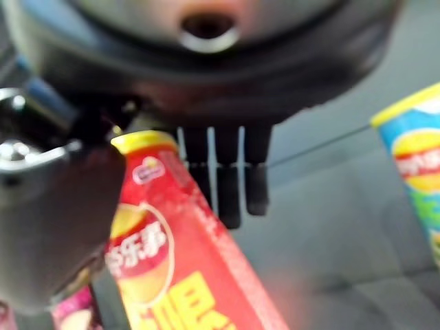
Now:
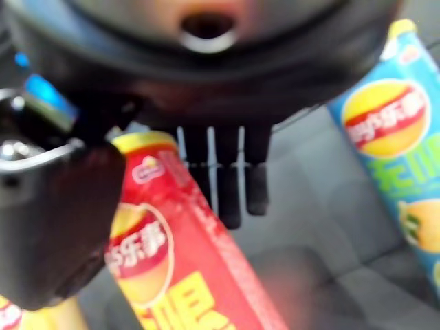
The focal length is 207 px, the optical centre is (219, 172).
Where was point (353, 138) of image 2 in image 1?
[399, 169]
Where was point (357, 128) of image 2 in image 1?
[404, 162]
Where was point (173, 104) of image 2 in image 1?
on the gripper
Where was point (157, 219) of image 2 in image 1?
moved
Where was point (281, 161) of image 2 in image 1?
[335, 169]
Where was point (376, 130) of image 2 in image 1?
[419, 168]
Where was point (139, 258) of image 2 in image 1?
moved
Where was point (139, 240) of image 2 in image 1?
moved
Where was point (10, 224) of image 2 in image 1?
on the gripper
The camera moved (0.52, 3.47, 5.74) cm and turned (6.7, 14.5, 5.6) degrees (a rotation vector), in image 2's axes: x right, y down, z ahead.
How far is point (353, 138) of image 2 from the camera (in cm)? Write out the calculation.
Match in image 1: (399, 169)
Lens distortion: small
Without the rotation = (399, 169) rotated by (-6.7, -14.5, -5.6) degrees = (323, 179)
Parallax in y = 179 - 138 = 41 px
Pixels from centre = 179 - 172 = 7 px
Depth = (focal length * move down - pixels from centre * move ahead) / parallax = (207 * 3.47 - 7 * 5.74) / 41 = (718.29 - 40.18) / 41 = 678.11 / 41 = 16.5 cm
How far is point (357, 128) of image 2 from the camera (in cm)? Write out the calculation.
Match in image 1: (404, 162)
Lens distortion: small
Without the rotation = (404, 162) rotated by (-6.7, -14.5, -5.6) degrees = (325, 173)
Parallax in y = 173 - 128 = 45 px
Pixels from centre = 173 - 172 = 1 px
Depth = (focal length * move down - pixels from centre * move ahead) / parallax = (207 * 3.47 - 1 * 5.74) / 45 = (718.29 - 5.74) / 45 = 712.55 / 45 = 15.8 cm
